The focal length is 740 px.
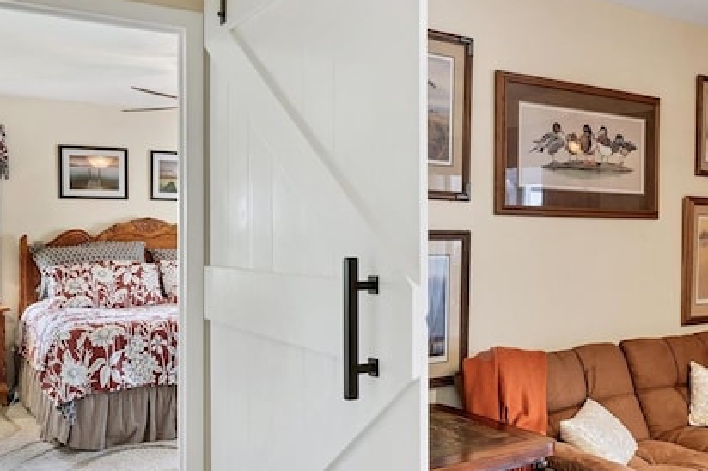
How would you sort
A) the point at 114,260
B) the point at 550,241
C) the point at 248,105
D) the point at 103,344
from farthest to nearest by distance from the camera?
1. the point at 114,260
2. the point at 103,344
3. the point at 550,241
4. the point at 248,105

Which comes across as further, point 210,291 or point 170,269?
point 170,269

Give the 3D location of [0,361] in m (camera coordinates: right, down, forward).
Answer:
(-2.76, 0.99, 5.99)

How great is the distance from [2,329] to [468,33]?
15.0 feet

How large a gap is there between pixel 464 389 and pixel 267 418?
3.64ft

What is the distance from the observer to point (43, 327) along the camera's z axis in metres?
5.23

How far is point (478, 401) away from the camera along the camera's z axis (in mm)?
3003

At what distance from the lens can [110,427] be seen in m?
4.68

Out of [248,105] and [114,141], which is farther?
[114,141]

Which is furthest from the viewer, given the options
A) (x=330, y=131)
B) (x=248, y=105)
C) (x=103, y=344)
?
(x=103, y=344)

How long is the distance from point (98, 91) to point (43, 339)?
90.3 inches

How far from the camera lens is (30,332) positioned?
5747 millimetres

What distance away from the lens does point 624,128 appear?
3760 mm

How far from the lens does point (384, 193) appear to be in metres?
1.70

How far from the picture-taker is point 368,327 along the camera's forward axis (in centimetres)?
173

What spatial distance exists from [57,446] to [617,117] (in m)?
3.87

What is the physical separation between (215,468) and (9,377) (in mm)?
4316

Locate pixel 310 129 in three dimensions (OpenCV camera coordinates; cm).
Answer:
(-12, -29, 203)

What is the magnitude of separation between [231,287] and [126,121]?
4.92 m

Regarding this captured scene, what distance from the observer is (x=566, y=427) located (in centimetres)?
288

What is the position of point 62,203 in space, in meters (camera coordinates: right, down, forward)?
(-2.54, -0.28, 6.65)

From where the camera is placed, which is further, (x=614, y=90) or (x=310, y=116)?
(x=614, y=90)

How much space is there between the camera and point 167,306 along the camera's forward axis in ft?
20.2
